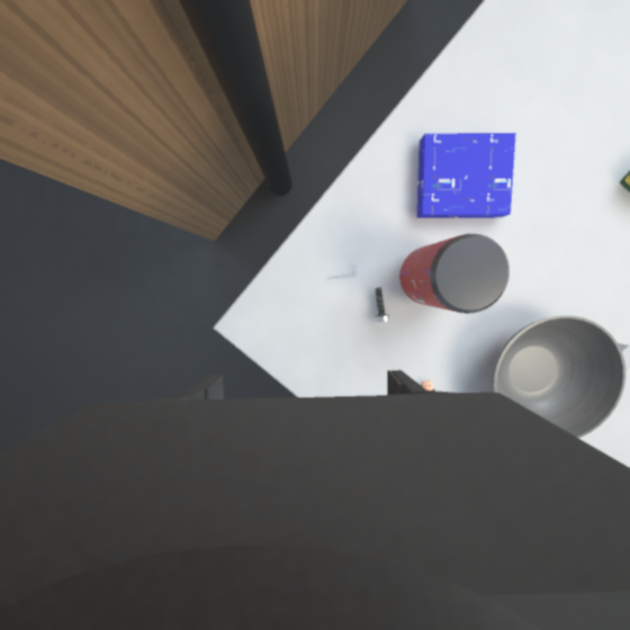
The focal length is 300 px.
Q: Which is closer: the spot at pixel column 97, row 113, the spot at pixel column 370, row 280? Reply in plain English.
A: The spot at pixel column 370, row 280 is closer.
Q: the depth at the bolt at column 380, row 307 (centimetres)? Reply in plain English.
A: I'd say 37.8 cm.
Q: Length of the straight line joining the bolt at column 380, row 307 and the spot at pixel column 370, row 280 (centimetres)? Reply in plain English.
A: Roughly 3.8 cm.
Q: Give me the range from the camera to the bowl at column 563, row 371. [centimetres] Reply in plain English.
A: Maybe 39.7 cm.
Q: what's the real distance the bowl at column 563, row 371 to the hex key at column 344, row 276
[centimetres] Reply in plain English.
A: Around 31.2 cm, point to point.
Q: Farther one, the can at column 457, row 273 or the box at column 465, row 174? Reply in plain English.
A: The box is further away.
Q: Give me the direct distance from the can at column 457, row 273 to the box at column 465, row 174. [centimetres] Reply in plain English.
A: That's roughly 15.3 cm.
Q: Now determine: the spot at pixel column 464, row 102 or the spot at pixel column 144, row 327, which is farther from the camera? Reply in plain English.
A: That would be the spot at pixel column 144, row 327.
